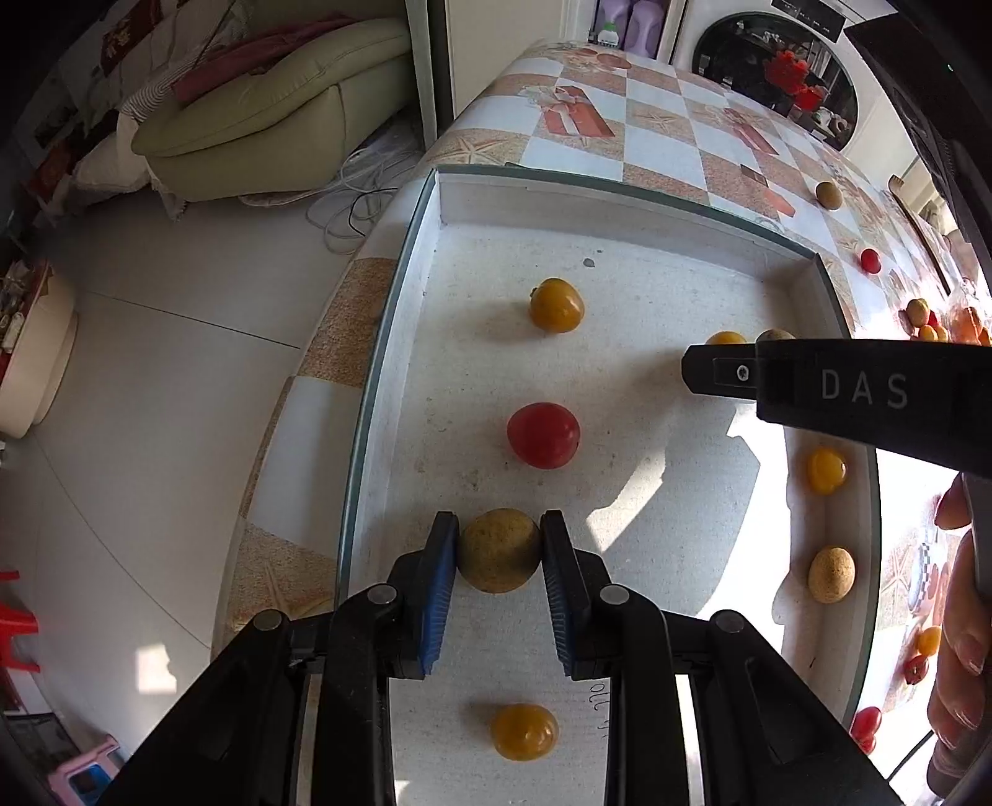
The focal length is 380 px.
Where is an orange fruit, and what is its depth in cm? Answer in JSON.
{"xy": [556, 304], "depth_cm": 13.8}
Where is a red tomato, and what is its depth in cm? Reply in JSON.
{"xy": [542, 434], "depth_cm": 12.1}
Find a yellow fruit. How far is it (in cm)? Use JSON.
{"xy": [524, 731], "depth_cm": 9.3}
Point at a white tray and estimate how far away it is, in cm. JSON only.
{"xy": [620, 205], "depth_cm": 15.3}
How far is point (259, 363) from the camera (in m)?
0.79
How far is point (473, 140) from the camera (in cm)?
20.0
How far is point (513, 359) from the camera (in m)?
0.15
